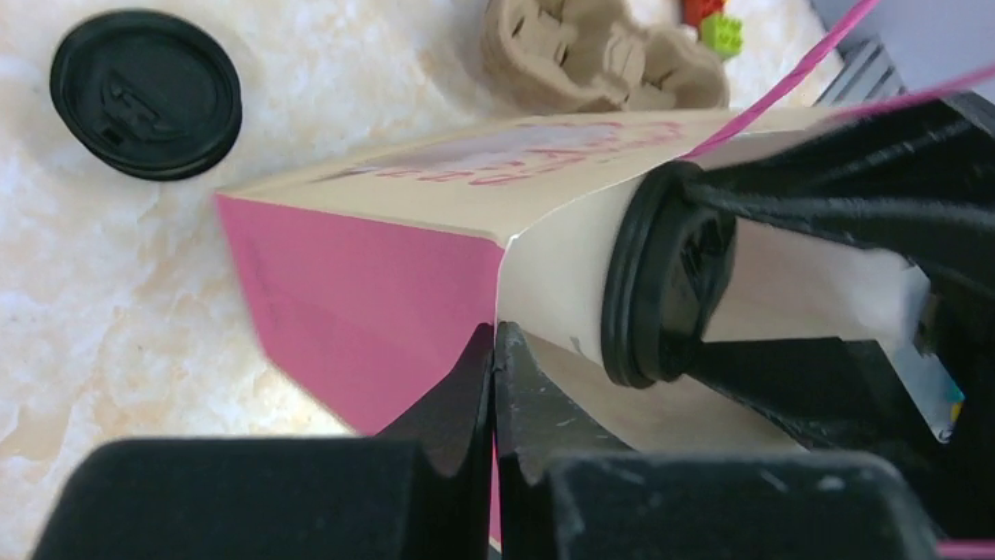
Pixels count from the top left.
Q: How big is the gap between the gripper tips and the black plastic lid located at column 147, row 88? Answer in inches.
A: 11.7
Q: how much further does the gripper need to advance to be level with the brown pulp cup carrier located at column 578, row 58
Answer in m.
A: 0.329
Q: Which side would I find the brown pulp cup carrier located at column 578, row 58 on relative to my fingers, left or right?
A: right
